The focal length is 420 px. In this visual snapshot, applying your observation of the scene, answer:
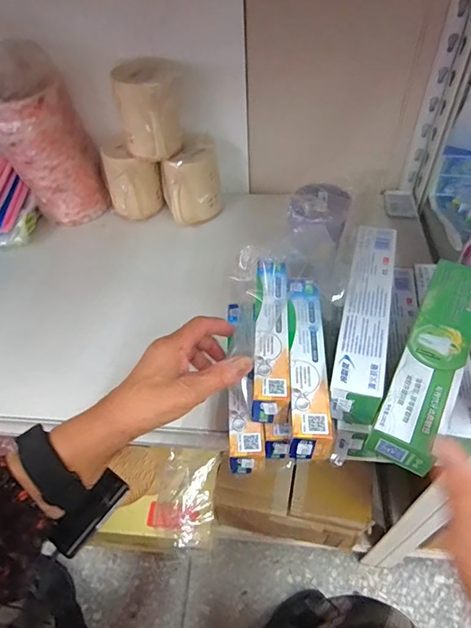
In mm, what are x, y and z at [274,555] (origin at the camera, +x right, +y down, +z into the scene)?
(85, 522, 911)

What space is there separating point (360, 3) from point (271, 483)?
2.342ft

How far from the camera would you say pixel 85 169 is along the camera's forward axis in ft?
2.156

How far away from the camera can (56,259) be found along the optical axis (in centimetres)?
66.6

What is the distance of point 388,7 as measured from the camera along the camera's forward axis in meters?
0.537

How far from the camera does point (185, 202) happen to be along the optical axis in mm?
636

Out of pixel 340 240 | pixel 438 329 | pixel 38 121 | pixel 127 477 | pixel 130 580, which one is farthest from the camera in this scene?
pixel 130 580

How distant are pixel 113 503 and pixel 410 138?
2.086ft

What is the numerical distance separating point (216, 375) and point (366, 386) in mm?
129

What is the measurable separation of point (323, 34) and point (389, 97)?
128mm

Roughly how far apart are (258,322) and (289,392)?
85mm

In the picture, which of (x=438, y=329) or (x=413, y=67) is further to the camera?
(x=413, y=67)

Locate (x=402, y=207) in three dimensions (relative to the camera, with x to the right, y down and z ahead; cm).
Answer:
(27.6, -17.5, 69.4)

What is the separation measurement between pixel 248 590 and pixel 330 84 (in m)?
0.946

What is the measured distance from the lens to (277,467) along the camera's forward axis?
2.361 ft

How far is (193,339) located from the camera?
386 millimetres

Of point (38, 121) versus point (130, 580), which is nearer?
point (38, 121)

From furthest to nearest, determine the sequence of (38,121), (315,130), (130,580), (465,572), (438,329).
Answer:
(130,580)
(315,130)
(38,121)
(438,329)
(465,572)

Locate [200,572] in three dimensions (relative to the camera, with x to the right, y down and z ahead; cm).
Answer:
(-7.3, 54.2, 88.3)

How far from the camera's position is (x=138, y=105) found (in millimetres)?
539

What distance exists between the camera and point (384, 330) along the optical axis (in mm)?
400

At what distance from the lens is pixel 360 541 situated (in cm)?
78.1

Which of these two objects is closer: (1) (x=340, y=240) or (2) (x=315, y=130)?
(1) (x=340, y=240)
